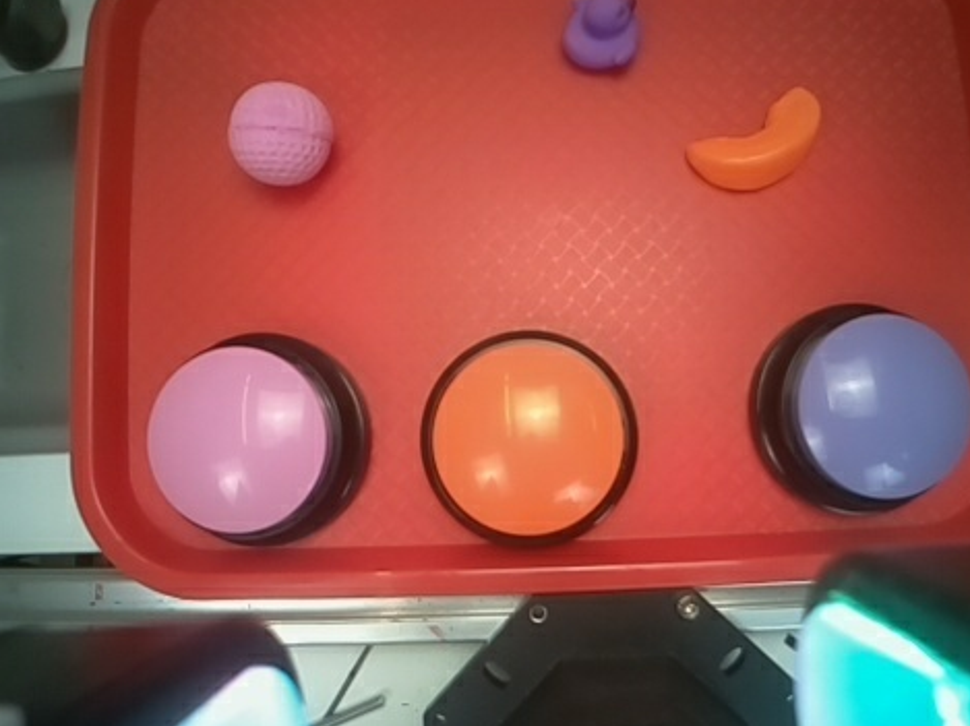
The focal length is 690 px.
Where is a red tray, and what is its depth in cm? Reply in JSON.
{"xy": [555, 220], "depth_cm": 30.2}
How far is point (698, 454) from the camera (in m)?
0.30
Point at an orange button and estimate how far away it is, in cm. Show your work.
Position in the image: (530, 437)
Edge pixels: (422, 439), (633, 439)
Size in the image = 633 - 422 = 211 px
True size: about 8.2 cm
Distance = focal length * true size / size in the image = 690 * 8.2 / 211 = 26.8 cm
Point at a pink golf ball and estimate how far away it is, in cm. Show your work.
Position in the image: (282, 135)
Edge pixels: (228, 134), (334, 134)
Size in the image = 334 - 228 = 106 px
True size: about 4.2 cm
Distance = focal length * true size / size in the image = 690 * 4.2 / 106 = 27.3 cm
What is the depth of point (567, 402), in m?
0.26
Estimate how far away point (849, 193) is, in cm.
30.4
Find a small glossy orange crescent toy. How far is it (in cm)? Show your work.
Position in the image: (755, 143)
Edge pixels: (704, 179), (819, 117)
Size in the image = sqrt((819 - 704)^2 + (179 - 117)^2) = 131 px
True size: about 5.8 cm
Distance = focal length * true size / size in the image = 690 * 5.8 / 131 = 30.5 cm
